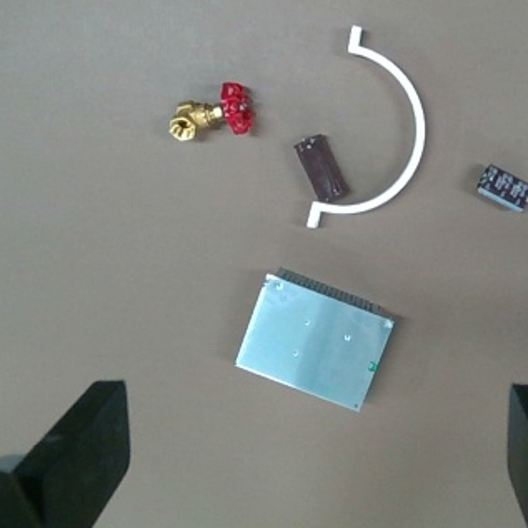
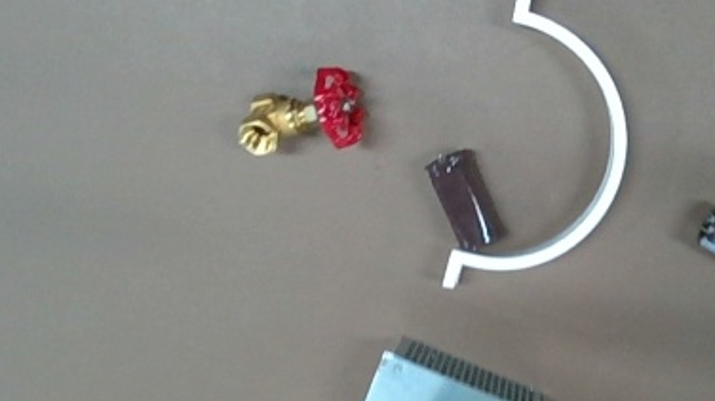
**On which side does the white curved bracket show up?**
right

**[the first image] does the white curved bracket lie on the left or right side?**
right

